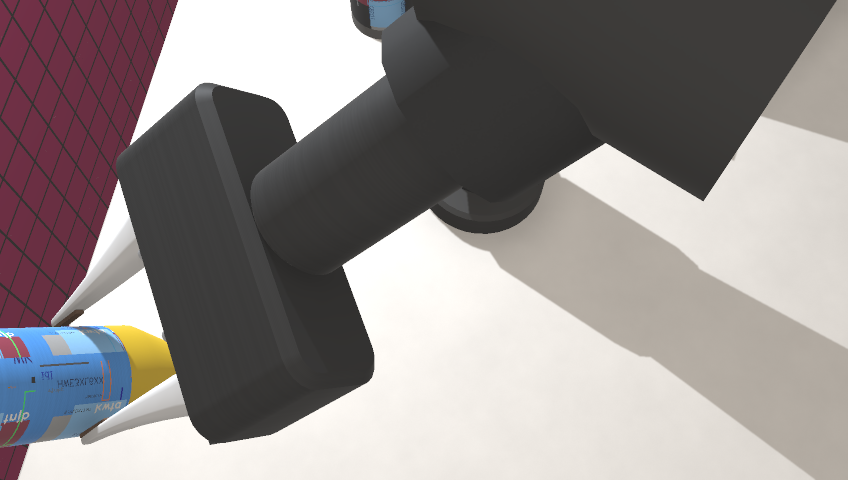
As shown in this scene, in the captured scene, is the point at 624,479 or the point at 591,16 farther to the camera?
the point at 624,479

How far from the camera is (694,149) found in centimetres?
23.0

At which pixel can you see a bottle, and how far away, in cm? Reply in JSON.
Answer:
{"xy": [73, 378], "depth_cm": 37.4}

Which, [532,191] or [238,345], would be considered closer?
[238,345]

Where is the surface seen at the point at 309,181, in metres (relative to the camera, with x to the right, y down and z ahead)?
(-0.037, -0.019, 0.296)

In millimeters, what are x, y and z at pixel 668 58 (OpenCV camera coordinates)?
(59, -44, 219)

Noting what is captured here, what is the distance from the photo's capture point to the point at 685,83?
8.62 inches

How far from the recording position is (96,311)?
80.6 centimetres

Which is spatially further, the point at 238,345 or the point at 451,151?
the point at 238,345

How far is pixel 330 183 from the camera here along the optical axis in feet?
0.96

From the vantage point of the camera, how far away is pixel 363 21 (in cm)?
90.6

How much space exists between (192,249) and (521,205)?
1.702 ft

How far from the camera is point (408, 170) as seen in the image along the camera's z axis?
282mm

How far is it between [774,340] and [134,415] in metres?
0.61

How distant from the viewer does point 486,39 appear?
9.69 inches

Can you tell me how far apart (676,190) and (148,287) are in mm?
494

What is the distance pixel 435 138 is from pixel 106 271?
0.601 ft

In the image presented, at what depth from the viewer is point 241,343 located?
0.31 m
